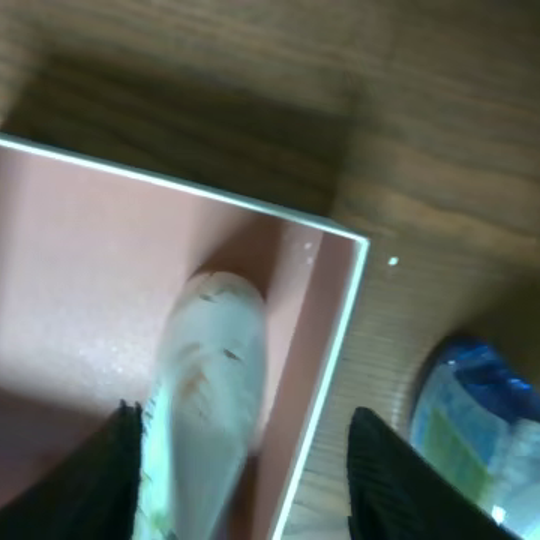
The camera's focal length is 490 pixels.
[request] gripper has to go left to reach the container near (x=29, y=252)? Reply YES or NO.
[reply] YES.
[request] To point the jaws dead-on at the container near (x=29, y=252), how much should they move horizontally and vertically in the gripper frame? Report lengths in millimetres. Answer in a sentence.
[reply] To line the gripper up with the container near (x=29, y=252) in its own frame, it should move 123 millimetres left and 36 millimetres down.
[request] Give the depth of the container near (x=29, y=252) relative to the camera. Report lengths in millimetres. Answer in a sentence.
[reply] The estimated depth of the container near (x=29, y=252) from the camera is 276 millimetres.
